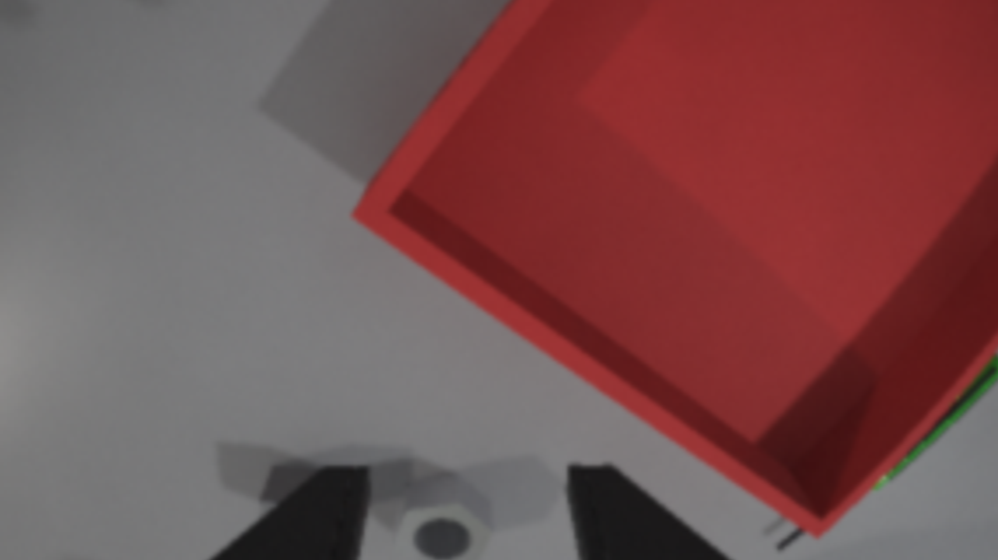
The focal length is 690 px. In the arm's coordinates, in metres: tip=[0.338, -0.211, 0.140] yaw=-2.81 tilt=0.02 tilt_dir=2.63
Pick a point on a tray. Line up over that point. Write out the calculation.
Tray: pixel (786, 110)
Where the gripper would land: (463, 254)
Error right in the image ≈ 0.100 m
Error up in the image ≈ 0.048 m
Image right, in the arm's axes = (cos(yaw), sin(yaw)) = (cos(-2.81), sin(-2.81)) = (-0.946, -0.326)
Image up, in the arm's axes = (-sin(yaw), cos(yaw)) = (0.326, -0.946)
Move = error right × image right + error up × image up = 0.100 × (-0.946, -0.326) + 0.048 × (0.326, -0.946) = (-0.079, -0.078) m
New position = tip + move = (0.338, -0.211) + (-0.079, -0.078) = (0.259, -0.289) m
Distance to move = √((-0.079)² + (-0.078)²) = 0.111 m
Lined up to begin with (within 0.02 m)? 0.111 ≥ 0.02, so no
